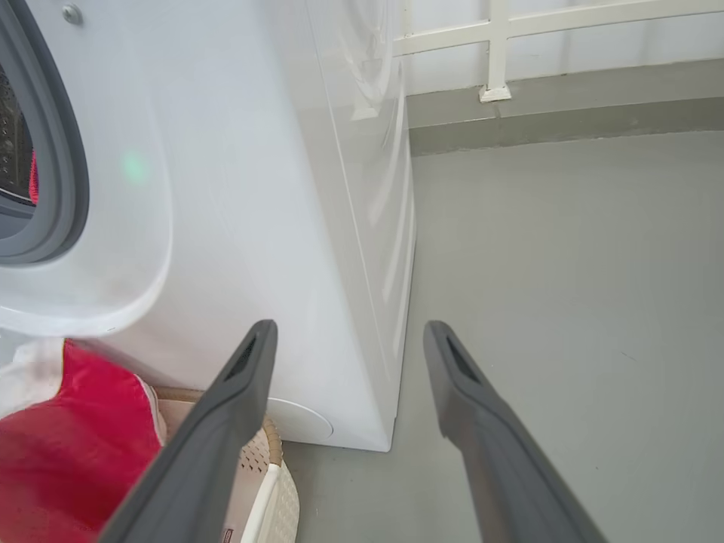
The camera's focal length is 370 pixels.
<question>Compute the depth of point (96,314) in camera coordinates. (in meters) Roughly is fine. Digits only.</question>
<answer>0.33</answer>
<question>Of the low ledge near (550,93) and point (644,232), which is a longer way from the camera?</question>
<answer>low ledge near (550,93)</answer>
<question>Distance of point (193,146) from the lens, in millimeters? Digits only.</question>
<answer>181</answer>
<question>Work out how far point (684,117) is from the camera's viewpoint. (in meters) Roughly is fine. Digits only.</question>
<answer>0.84</answer>
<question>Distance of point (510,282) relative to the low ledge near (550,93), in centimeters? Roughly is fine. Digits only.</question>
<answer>63</answer>
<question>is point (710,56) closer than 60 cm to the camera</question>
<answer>no</answer>
